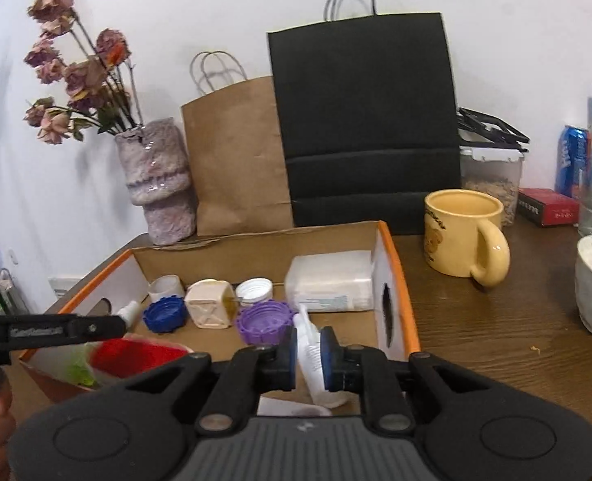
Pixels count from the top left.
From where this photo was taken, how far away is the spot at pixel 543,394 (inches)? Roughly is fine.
I'd say 6 inches.
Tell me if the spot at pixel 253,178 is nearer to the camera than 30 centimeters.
No
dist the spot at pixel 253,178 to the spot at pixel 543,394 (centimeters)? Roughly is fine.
That's roughly 48 centimeters.
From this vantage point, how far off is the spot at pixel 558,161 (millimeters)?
Approximately 399 millimeters.
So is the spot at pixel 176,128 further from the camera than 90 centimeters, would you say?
No
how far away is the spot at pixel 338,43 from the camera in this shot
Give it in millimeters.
Roughly 351 millimeters from the viewpoint.
